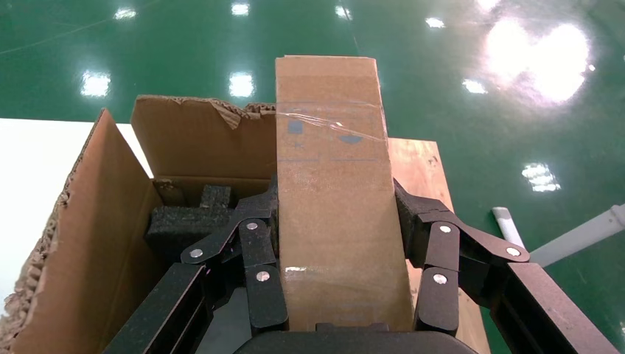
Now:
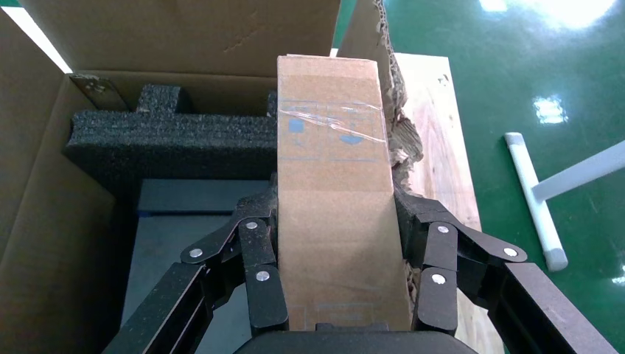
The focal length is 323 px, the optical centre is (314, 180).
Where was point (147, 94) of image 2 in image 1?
[207, 194]
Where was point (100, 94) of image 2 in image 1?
[169, 191]
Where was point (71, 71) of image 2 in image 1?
[153, 176]
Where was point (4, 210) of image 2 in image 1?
[113, 285]
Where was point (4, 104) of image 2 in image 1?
[122, 208]
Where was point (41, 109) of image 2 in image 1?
[137, 207]
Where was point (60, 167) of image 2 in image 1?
[141, 250]
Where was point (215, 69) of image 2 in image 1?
[258, 175]
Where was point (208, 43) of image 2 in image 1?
[257, 159]
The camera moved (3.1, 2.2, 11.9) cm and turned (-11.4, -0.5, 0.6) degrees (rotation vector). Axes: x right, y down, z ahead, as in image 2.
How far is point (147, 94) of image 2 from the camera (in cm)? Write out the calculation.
Same point in image 1: (207, 194)
Lens distortion: small
Corrected for the turn = (207, 194) rotated by (11.4, 0.5, -0.6) degrees = (209, 130)
Disparity in x = 209 - 147 = 62 px
Pixels from centre = 209 - 314 = -105 px
Depth = (focal length * move right - pixels from centre * move ahead) / disparity = (323 * 3.1 - (-105) * 11.9) / 62 = (1001.3 - (-1249.5)) / 62 = 2250.8 / 62 = 36.3 cm
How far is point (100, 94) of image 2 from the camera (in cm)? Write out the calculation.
Same point in image 1: (169, 191)
Lens distortion: small
Corrected for the turn = (169, 191) rotated by (11.4, 0.5, -0.6) degrees = (170, 128)
Disparity in x = 170 - 100 = 70 px
Pixels from centre = 170 - 314 = -144 px
Depth = (focal length * move right - pixels from centre * move ahead) / disparity = (323 * 3.1 - (-144) * 11.9) / 70 = (1001.3 - (-1713.6)) / 70 = 2714.9 / 70 = 38.8 cm
